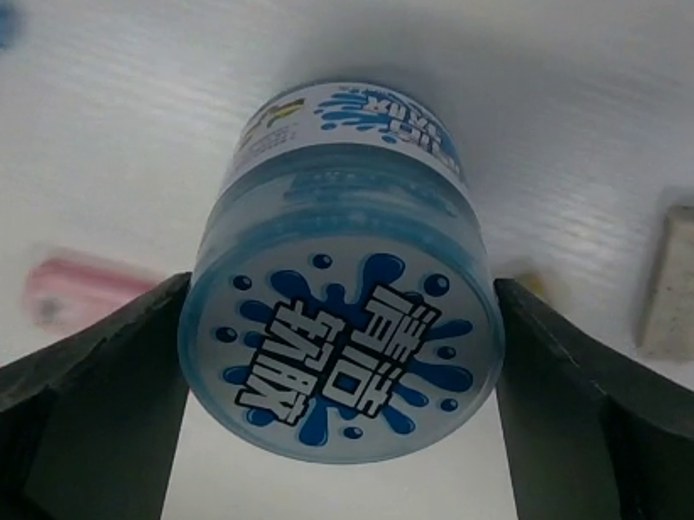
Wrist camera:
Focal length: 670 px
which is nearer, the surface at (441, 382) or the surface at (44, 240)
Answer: the surface at (441, 382)
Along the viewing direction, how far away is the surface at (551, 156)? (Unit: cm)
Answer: approx. 19.2 centimetres
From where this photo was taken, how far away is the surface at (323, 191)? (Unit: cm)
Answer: approx. 12.1 centimetres
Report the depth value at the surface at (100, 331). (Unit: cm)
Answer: approx. 11.1 centimetres
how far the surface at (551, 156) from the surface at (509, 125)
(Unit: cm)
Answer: approx. 1.6 centimetres
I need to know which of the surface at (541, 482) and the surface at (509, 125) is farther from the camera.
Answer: the surface at (509, 125)
